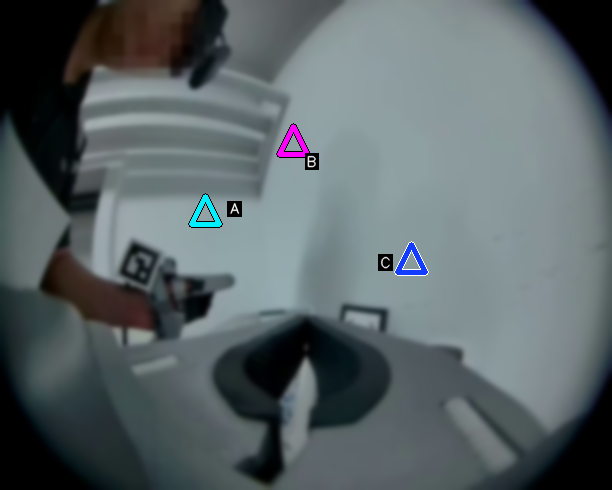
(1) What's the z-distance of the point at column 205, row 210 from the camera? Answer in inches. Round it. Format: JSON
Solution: {"estimate_in": 31}
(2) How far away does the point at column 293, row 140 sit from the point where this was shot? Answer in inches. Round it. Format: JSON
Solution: {"estimate_in": 26}
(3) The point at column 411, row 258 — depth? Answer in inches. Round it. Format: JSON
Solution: {"estimate_in": 12}
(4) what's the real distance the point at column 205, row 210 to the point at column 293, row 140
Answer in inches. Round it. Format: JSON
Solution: {"estimate_in": 26}
